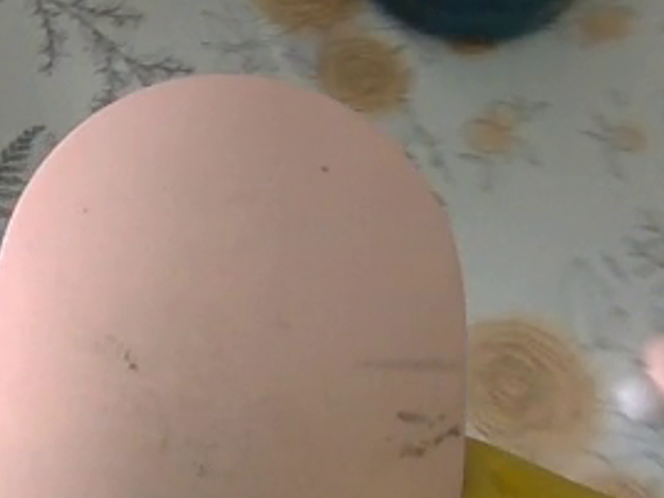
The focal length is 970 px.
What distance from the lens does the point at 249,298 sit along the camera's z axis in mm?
79

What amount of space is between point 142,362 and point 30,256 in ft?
0.043

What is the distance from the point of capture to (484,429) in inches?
10.80

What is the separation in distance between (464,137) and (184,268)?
0.775 ft

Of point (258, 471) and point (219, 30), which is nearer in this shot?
point (258, 471)

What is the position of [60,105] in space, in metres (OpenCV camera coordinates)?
(-0.086, -0.045, 0.296)

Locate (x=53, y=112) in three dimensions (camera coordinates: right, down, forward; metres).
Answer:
(-0.088, -0.042, 0.295)

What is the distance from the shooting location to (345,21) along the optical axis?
12.52 inches

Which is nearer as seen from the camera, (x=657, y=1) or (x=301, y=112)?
(x=301, y=112)

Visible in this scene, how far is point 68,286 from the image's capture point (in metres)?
0.078

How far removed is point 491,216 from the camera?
29.8cm

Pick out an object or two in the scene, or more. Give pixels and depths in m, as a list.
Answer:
- pink pebble-shaped charging case (209, 382): 0.077 m

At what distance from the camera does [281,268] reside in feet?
0.264

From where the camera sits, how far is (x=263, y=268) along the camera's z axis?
0.263ft

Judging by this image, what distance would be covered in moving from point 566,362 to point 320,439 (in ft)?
0.715

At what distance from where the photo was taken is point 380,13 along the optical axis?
0.320 meters

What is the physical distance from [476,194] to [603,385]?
0.207ft

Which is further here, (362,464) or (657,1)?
(657,1)
